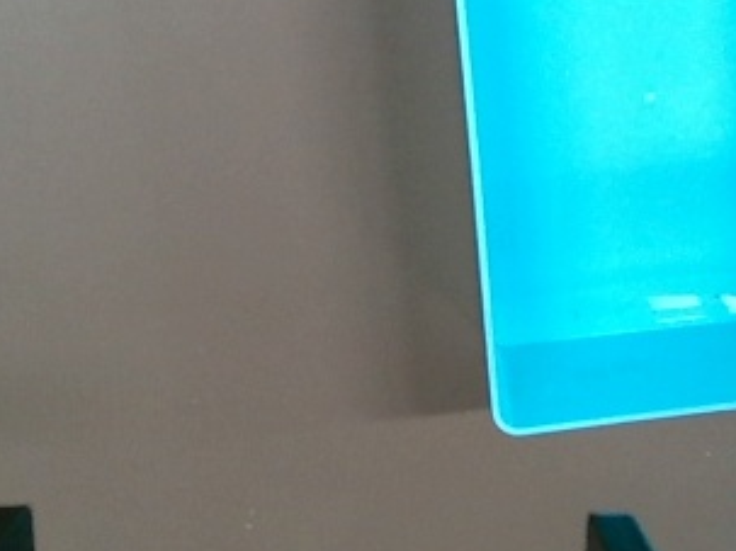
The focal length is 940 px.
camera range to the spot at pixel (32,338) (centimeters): 61.1
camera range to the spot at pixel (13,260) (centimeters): 59.6
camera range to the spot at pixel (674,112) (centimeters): 57.0
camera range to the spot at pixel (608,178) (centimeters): 58.2
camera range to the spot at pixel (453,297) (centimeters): 60.5
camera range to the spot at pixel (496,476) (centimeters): 64.2
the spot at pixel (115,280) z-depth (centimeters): 60.0
